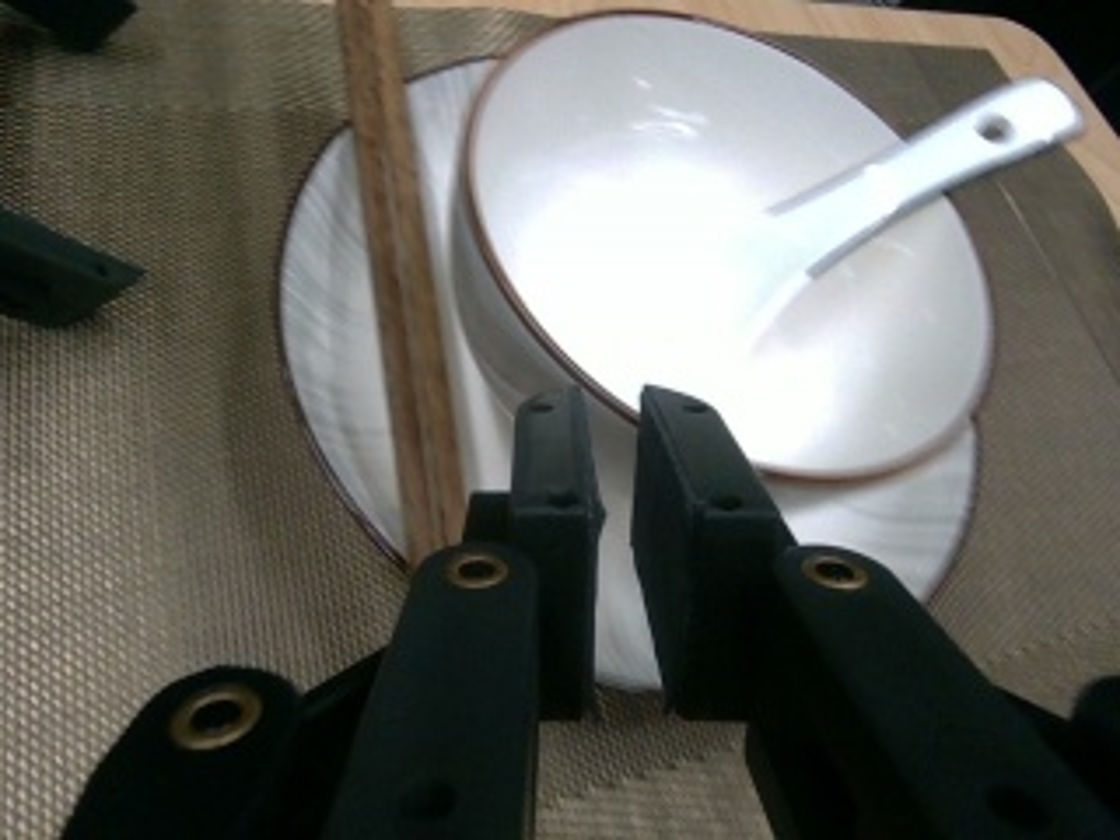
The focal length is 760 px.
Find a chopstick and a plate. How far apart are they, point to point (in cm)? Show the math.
Chopstick: pixel (414, 358), depth: about 15.7 cm
Plate: pixel (894, 516), depth: about 19.3 cm
Difference across the image: about 12.2 cm
Depth difference = 19.3 - 15.7 = 3.6 cm
Straight-line distance = sqrt(difference across the image^2 + depth difference^2) = sqrt(12.2^2 + 3.6^2) = 12.7 cm
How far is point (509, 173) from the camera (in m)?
0.155
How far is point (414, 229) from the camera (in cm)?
17.2
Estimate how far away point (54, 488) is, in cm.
16.4
